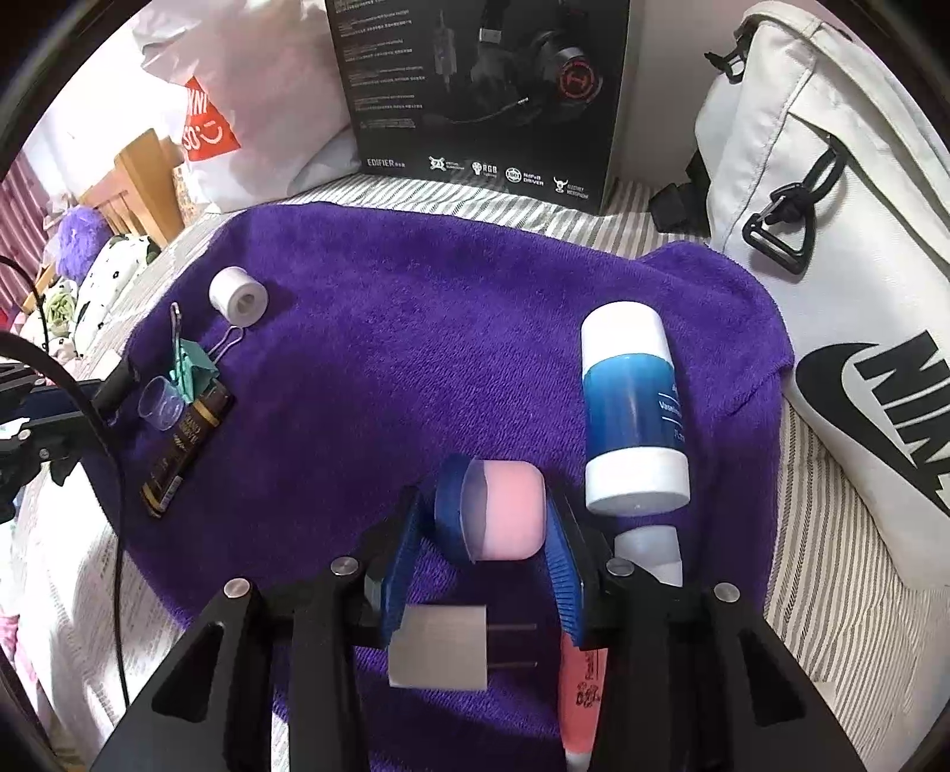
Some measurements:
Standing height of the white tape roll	3 cm
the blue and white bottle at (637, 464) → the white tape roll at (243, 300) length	21 cm
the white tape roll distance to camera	17 cm
